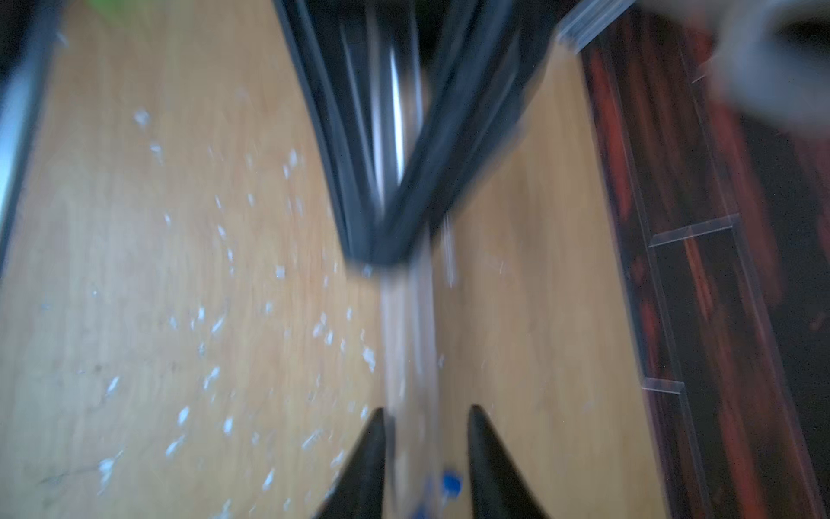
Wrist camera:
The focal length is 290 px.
Query: Relative to the gripper, is the blue stopper seen at (x=451, y=485) on the left? Return a boolean.
Result: false
Query: Quick check: fingertips to the blue stopper seen at (x=451, y=485), along the approach axis, how far? I need it in cm.
Result: 10.0
Query: wrist cam says up or down from the gripper's centerline for the blue stopper seen at (x=451, y=485)?
Result: down
